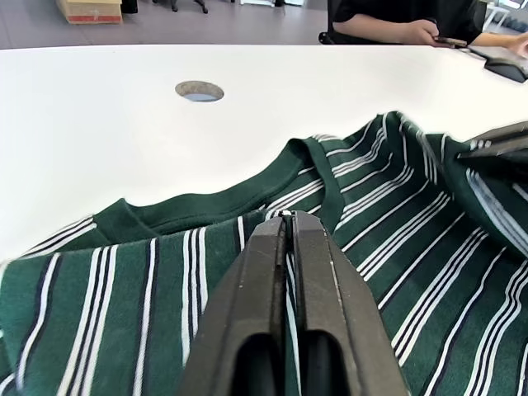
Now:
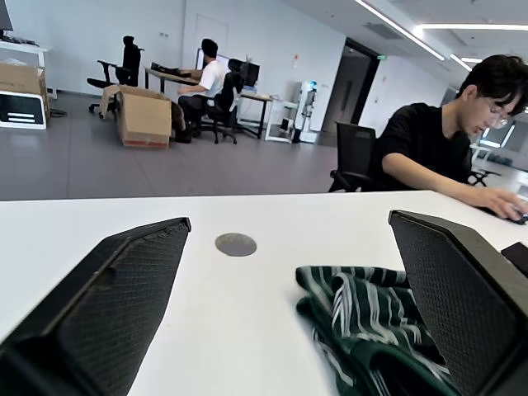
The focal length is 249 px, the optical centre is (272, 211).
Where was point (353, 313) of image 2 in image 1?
moved
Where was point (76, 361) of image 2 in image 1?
on the gripper
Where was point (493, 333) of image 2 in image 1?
on the gripper
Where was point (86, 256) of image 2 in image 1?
on the gripper
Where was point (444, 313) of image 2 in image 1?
on the gripper
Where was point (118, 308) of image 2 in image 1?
on the gripper
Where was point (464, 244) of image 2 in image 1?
on the gripper
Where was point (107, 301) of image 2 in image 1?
on the gripper
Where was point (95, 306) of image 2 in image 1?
on the gripper
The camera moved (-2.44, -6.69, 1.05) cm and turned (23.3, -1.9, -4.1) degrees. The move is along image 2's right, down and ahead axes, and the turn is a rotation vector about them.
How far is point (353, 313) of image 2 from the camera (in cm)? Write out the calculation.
Same point in image 1: it moved, so can't triangulate
Estimated depth ≈ 26.1 cm
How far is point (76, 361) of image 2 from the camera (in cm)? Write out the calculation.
Same point in image 1: it moves with the camera, so can't triangulate
Estimated depth ≈ 4.9 cm
